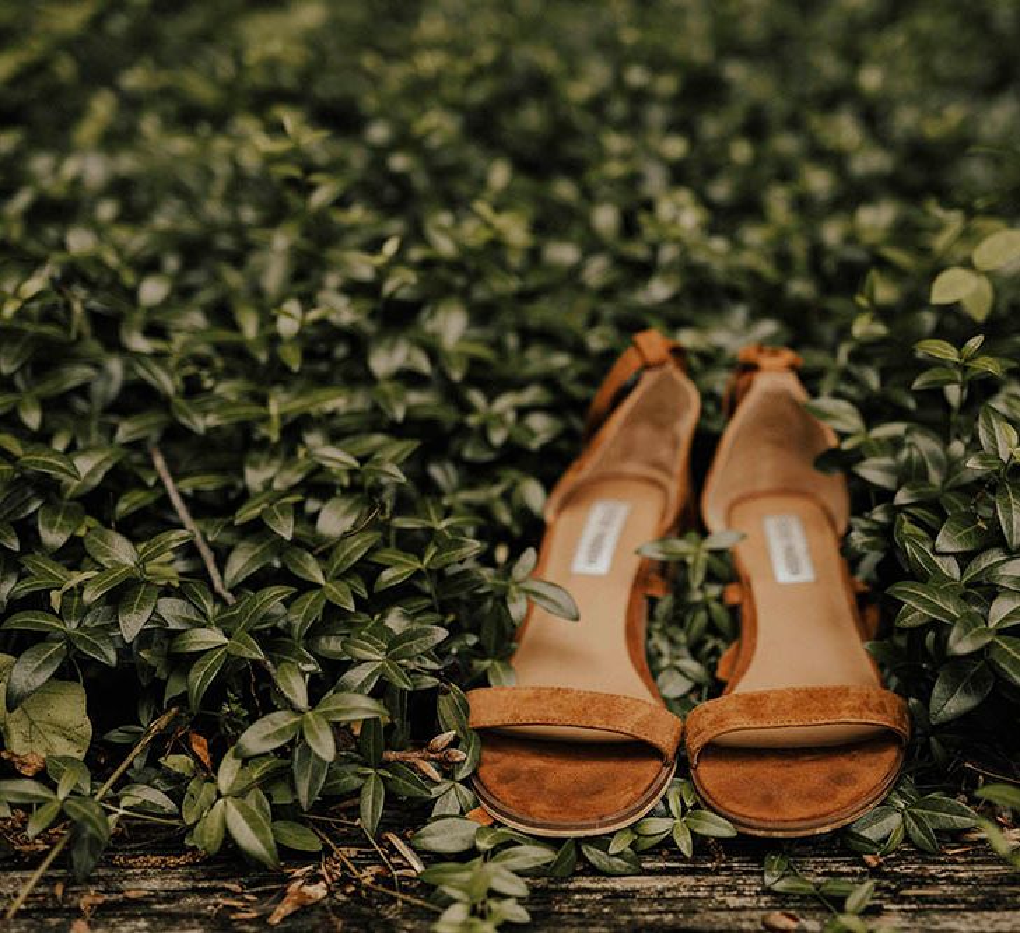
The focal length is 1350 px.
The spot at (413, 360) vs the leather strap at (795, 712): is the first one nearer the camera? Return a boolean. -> False
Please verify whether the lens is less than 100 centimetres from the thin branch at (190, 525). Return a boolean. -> True
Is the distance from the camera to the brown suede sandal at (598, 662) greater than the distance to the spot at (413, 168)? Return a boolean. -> False
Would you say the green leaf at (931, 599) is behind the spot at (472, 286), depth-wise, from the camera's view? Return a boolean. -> False
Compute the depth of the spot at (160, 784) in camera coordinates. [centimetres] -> 53.1 centimetres.
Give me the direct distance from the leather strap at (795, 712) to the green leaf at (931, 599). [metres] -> 0.069 metres.
